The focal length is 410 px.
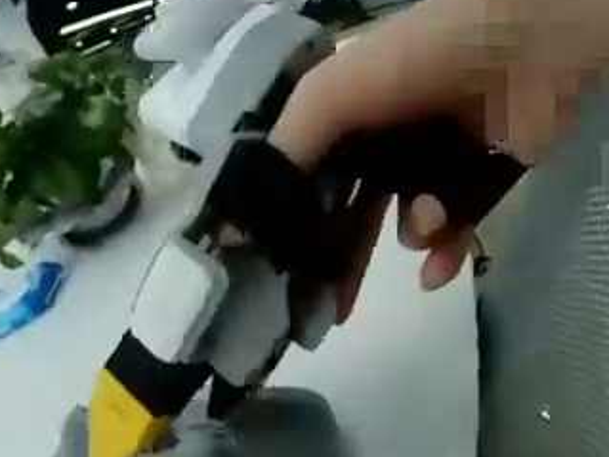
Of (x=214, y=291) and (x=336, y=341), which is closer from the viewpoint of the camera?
(x=214, y=291)

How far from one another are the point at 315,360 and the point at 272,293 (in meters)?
0.144

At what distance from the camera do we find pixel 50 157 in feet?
1.613

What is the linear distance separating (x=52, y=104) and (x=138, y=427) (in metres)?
0.536

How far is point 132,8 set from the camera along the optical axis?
5.075 metres

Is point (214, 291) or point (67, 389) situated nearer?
point (214, 291)

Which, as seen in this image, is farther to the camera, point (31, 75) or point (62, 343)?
point (31, 75)

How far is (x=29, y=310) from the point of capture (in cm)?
46.4

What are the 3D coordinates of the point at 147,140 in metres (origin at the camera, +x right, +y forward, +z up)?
(-0.254, 0.634, 0.154)

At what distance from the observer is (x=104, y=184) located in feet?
1.839

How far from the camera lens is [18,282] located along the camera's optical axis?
52.4 cm

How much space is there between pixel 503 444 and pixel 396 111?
0.166 meters

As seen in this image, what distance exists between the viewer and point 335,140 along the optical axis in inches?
4.91

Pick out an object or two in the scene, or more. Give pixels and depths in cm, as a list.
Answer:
- plant (50, 136): 49.1 cm

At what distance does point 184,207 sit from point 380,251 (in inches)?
13.91

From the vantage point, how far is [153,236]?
545 millimetres

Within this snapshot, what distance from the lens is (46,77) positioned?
510 millimetres

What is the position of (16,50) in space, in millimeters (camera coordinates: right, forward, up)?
(-1153, 1305, 841)
